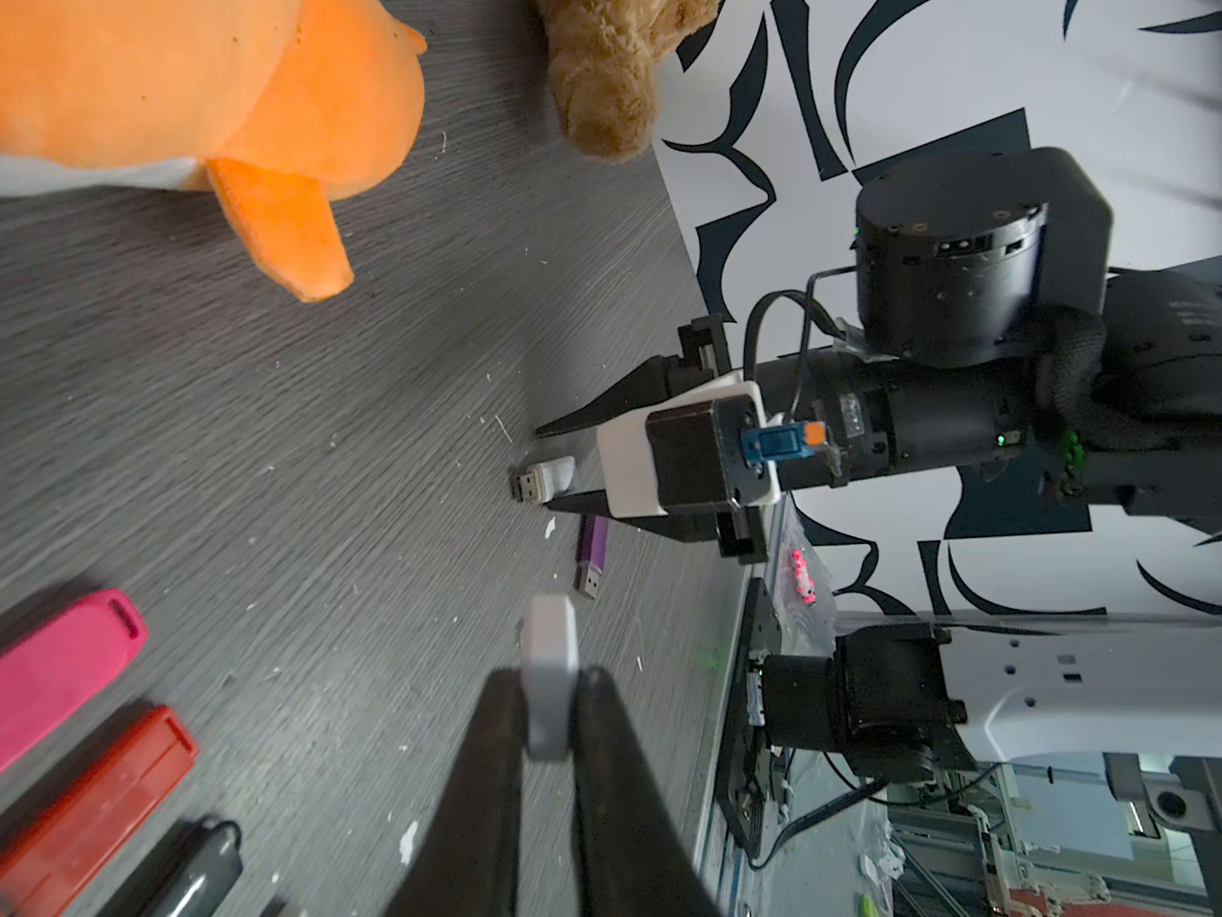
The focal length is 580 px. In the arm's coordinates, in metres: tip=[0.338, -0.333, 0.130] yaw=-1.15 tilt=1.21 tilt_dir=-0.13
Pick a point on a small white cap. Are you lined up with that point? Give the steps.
Small white cap: pixel (548, 644)
Going straight down, the gripper lands at: (197, 695)
Gap right in the picture ≈ -0.007 m (as if seen from straight overhead; perspective puts the point's pixel right of the landing spot)
Gap up in the picture ≈ 0.009 m
Picture right, in the arm's axes = (cos(yaw), sin(yaw)) = (cos(-1.15), sin(-1.15)) = (0.408, -0.913)
Picture up, in the arm's axes = (-sin(yaw), cos(yaw)) = (0.913, 0.408)
Move = gap right × picture right + gap up × picture up = -0.007 × (0.408, -0.913) + 0.009 × (0.913, 0.408) = (0.005, 0.010) m
New position = tip + move = (0.338, -0.333) + (0.005, 0.010) = (0.343, -0.323) m
Distance to move = √(0.005² + 0.010²) = 0.011 m
Lined up (within 0.02 m)? 0.011 < 0.02, so yes
